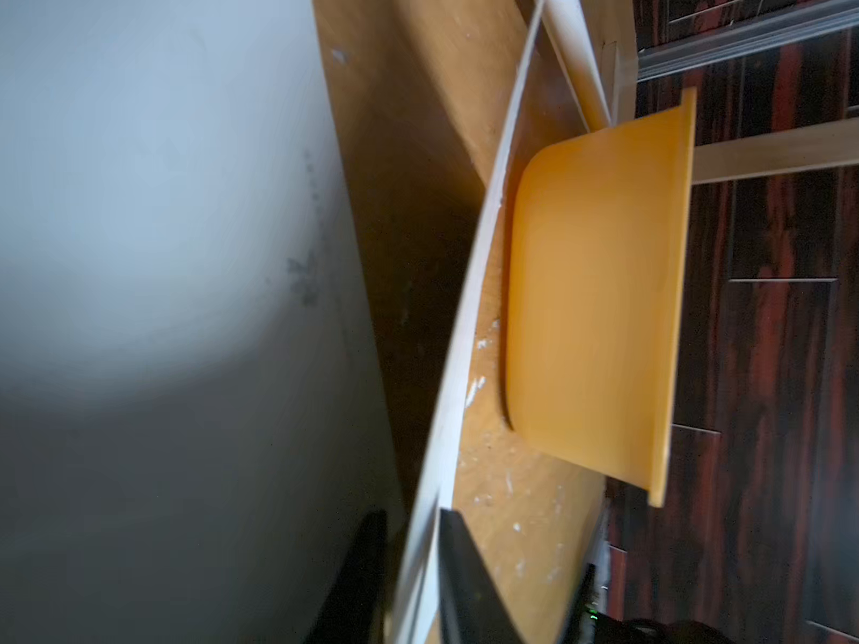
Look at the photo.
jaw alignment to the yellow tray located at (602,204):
Right 7.3 centimeters, up 6.5 centimeters
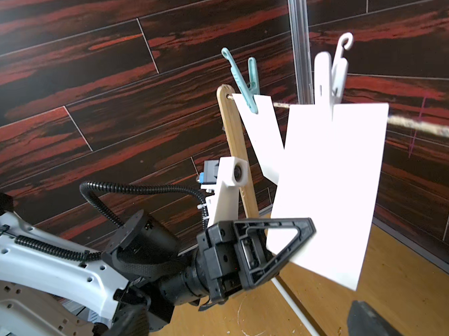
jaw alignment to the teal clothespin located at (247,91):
Right 0.3 centimeters, up 6.3 centimeters
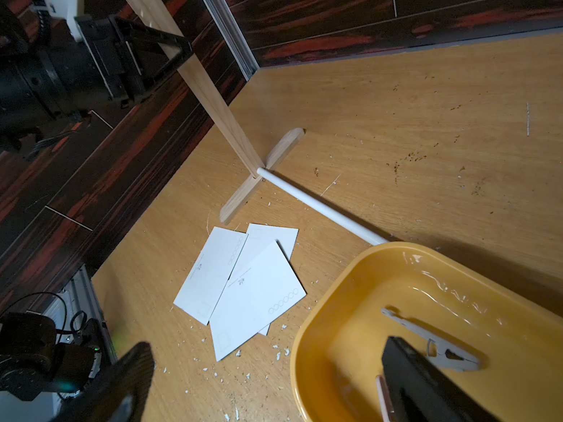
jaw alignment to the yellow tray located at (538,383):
Right 20.1 centimeters, down 9.5 centimeters
